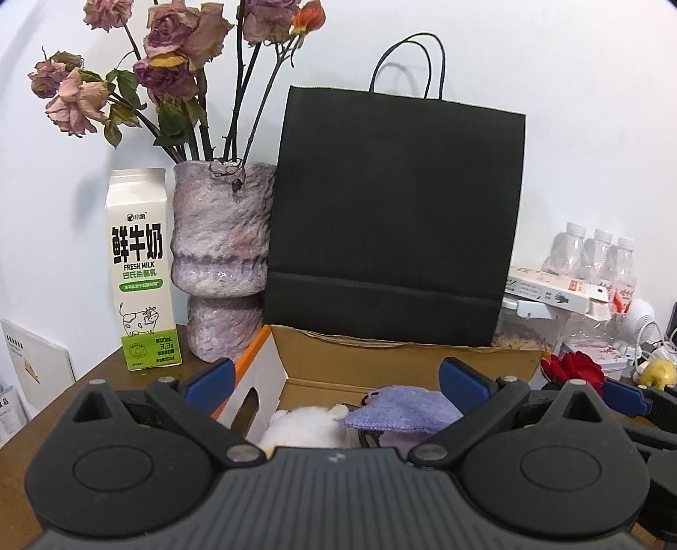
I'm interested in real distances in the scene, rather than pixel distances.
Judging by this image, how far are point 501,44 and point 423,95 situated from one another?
166 millimetres

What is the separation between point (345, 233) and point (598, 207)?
423 millimetres

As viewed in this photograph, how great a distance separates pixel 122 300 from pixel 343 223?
25.8 centimetres

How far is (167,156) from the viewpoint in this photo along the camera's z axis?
422mm

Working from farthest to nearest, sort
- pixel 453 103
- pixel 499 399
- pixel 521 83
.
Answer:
pixel 521 83, pixel 453 103, pixel 499 399

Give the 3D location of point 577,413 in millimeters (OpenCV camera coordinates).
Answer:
(77, 44, 74)

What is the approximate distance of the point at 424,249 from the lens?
31.2 cm

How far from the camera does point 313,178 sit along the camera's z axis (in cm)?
30.9

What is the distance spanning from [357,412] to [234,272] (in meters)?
0.212

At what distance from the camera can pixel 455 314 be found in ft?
1.051

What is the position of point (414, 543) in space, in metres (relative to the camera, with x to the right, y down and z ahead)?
(0.012, 0.041, 0.035)

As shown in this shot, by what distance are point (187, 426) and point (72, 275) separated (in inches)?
26.18

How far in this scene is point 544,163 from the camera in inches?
14.84

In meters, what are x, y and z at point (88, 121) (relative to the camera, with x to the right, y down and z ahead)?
(-0.255, -0.159, 0.223)

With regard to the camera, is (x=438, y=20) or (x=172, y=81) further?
(x=438, y=20)

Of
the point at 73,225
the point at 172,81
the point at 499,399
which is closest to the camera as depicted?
the point at 499,399

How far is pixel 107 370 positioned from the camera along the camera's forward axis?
30.6cm

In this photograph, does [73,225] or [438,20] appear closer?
[438,20]

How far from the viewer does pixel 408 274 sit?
12.57 inches

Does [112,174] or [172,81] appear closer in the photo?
[172,81]

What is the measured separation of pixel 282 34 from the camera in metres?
0.223

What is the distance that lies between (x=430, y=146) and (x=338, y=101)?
10.3 cm

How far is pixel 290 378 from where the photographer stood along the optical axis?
0.348 m
